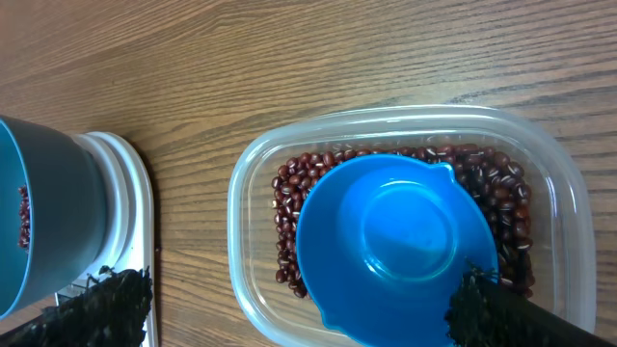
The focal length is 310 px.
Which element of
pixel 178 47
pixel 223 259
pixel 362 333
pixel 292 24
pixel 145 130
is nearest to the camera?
pixel 362 333

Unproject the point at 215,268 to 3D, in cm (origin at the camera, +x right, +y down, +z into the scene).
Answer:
(-8.0, 8.5, 27.5)

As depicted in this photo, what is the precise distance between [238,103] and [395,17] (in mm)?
137

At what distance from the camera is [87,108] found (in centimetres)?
36.0

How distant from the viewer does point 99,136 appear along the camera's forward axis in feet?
1.01

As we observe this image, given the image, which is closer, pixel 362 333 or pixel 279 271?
pixel 362 333

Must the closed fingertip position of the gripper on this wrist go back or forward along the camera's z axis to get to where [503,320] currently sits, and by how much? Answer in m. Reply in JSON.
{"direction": "back", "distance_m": 0.020}

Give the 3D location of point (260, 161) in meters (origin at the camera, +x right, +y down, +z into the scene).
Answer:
(-0.025, -0.006, 0.173)

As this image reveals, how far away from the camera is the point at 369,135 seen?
14.9 cm

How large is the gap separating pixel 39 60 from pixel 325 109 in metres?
0.42

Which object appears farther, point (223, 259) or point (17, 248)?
point (17, 248)

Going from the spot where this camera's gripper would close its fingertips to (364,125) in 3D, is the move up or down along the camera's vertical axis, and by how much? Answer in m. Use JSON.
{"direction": "up", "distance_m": 0.056}

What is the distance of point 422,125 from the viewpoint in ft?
0.43

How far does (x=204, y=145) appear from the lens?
0.918ft

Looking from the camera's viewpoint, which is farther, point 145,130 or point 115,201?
point 145,130

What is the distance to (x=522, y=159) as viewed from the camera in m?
0.14

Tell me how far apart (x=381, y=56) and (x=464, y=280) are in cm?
16.2

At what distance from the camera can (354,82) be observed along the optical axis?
0.720 ft

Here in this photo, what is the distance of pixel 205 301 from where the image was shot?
280 mm

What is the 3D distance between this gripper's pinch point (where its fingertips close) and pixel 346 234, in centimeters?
8.3

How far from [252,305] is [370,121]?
11.5 centimetres

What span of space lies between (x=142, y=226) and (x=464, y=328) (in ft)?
0.91

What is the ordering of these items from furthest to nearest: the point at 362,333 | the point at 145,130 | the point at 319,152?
1. the point at 145,130
2. the point at 319,152
3. the point at 362,333

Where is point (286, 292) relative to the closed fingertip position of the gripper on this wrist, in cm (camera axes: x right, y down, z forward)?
(-1.2, 3.9, 9.8)

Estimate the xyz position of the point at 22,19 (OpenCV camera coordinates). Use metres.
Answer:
(-0.390, -0.210, 0.427)

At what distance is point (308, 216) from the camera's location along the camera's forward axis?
6.20 inches

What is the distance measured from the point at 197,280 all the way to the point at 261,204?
145 mm
